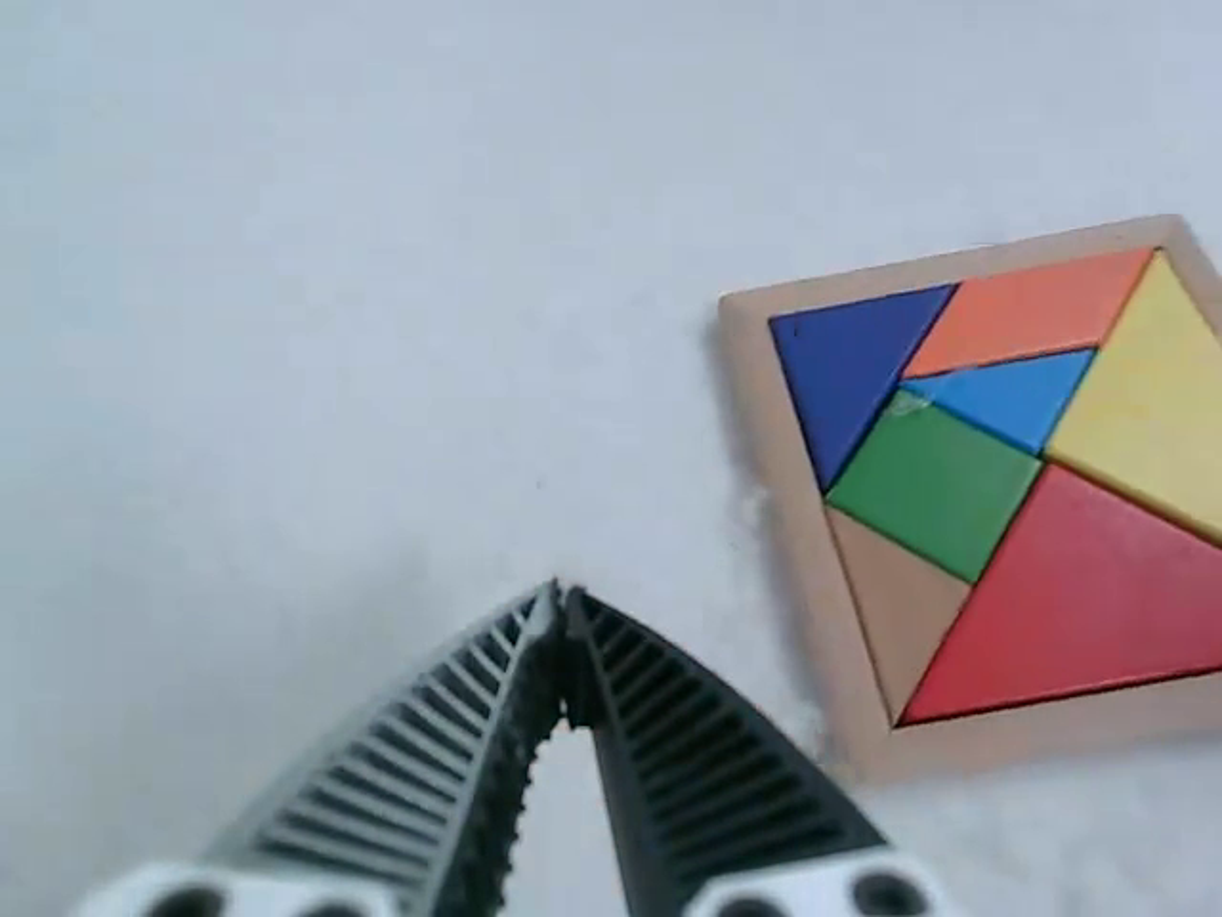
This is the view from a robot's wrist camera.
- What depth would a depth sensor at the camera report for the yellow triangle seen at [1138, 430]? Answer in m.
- 0.195 metres
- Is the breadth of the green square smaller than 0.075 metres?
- yep
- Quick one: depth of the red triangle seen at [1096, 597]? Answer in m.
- 0.181 metres
